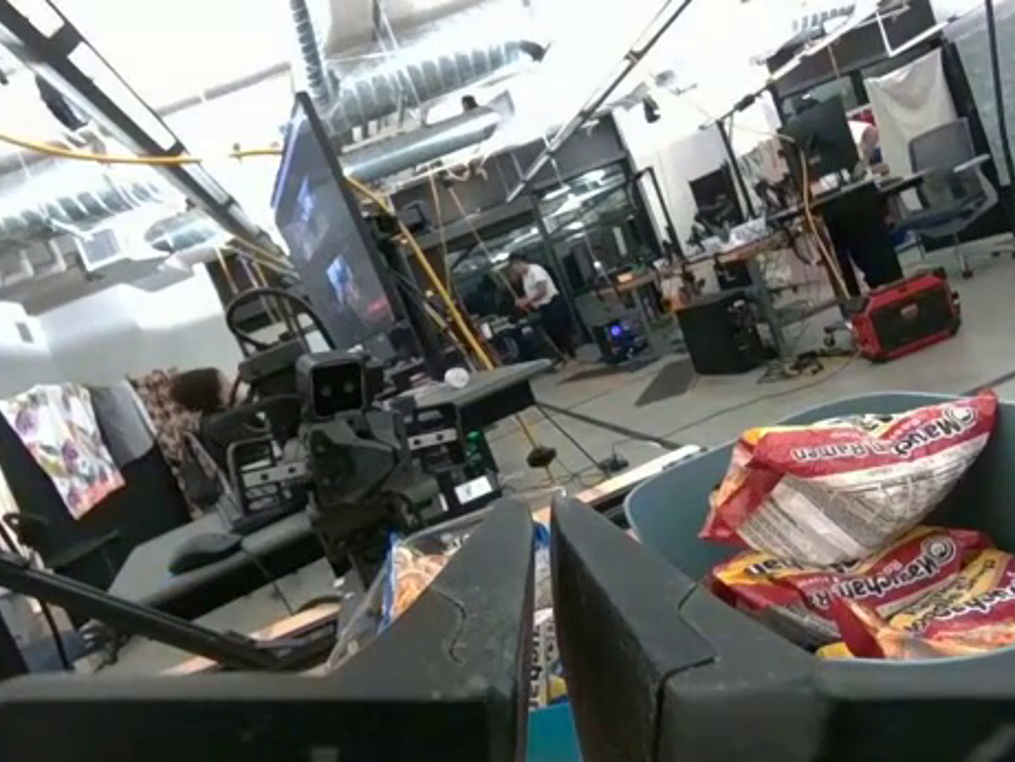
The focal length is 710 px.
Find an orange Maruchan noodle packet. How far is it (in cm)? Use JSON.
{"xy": [833, 483], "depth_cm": 35.3}
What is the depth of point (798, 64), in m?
4.82
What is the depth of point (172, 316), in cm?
487.0
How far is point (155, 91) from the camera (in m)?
3.87
